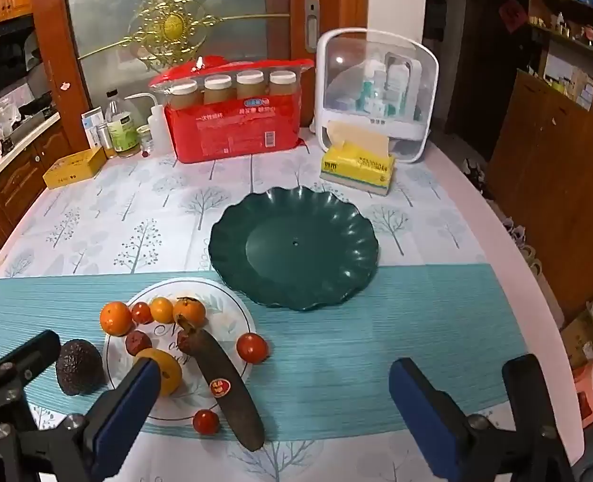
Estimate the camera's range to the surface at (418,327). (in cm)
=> 33.5
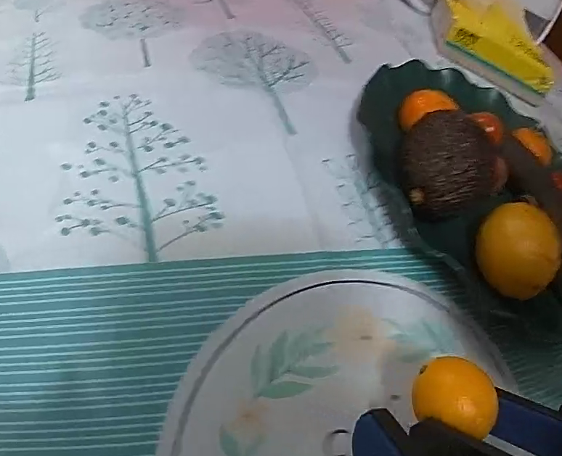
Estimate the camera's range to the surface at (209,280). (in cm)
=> 20.4
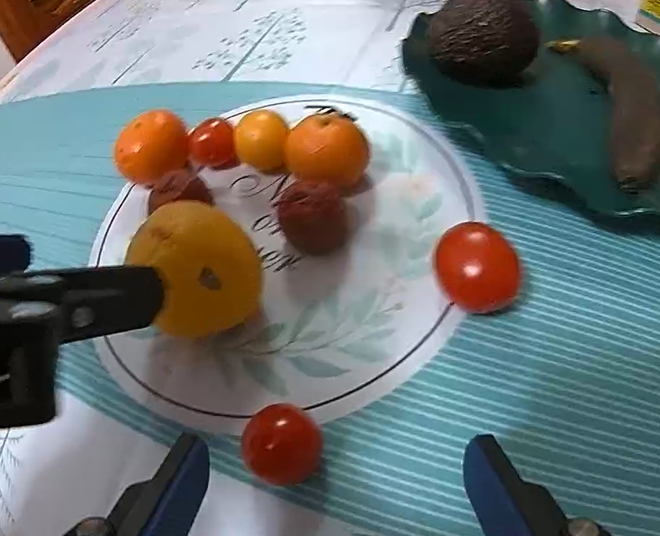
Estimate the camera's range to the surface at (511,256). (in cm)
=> 15.0
